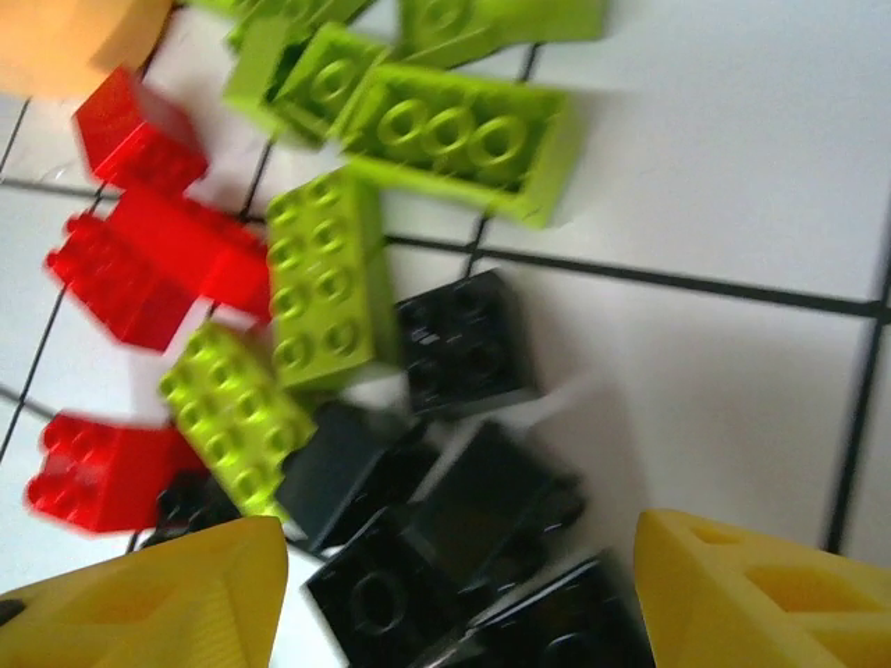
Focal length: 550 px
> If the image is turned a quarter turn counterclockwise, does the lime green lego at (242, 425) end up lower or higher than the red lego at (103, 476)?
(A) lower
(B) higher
B
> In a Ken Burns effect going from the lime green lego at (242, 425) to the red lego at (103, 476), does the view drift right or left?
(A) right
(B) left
B
